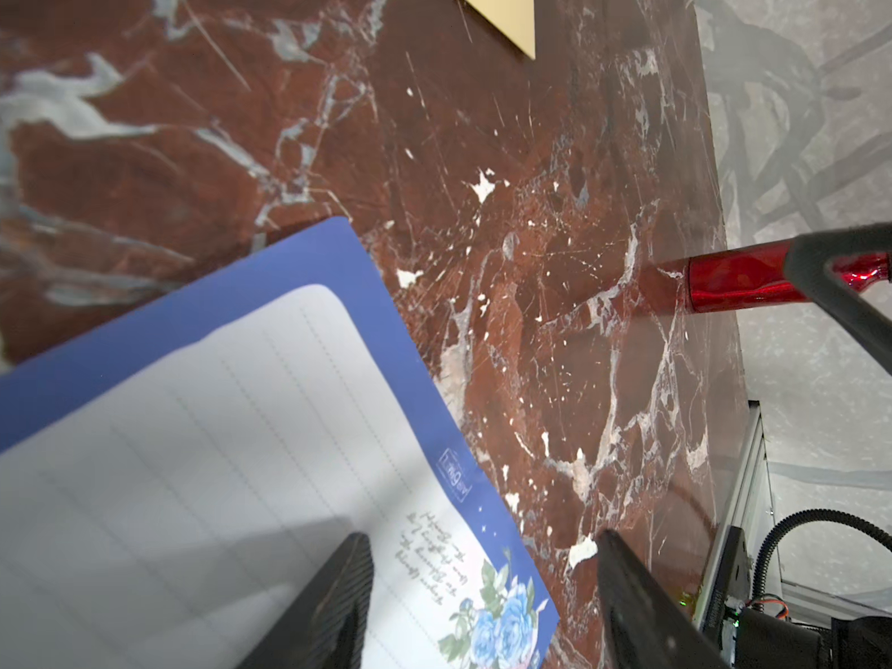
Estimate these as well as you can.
Operator: Suppose the picture is shown in a mirror. Does the red cylinder at 732,284 then appear on the right?
Robot: no
Operator: Nudging the red cylinder at 732,284 sideways with fingers on its right side in the camera's view: toward the gripper or away from the gripper?
Robot: toward the gripper
